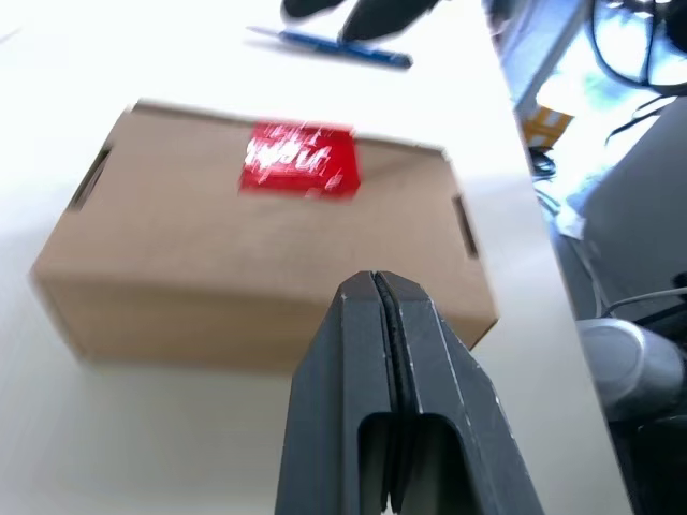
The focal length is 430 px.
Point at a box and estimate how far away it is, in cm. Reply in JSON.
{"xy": [165, 265], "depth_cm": 14.3}
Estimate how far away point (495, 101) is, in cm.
40.3
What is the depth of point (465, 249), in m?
0.178
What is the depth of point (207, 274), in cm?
14.3
